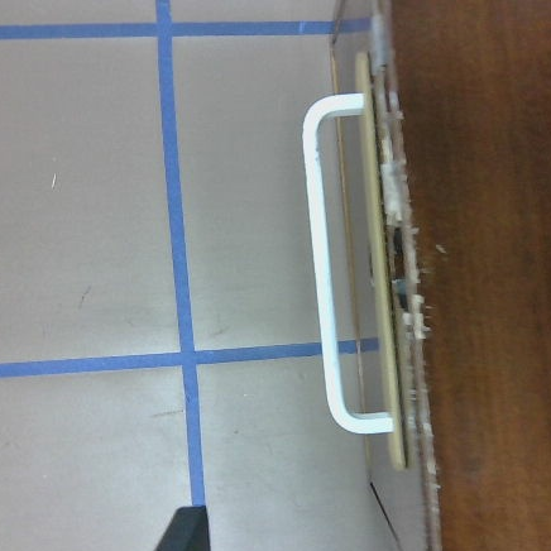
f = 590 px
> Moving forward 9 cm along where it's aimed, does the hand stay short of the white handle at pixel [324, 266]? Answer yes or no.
yes
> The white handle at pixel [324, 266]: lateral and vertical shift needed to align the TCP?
2.0 cm to the left, 6.2 cm up
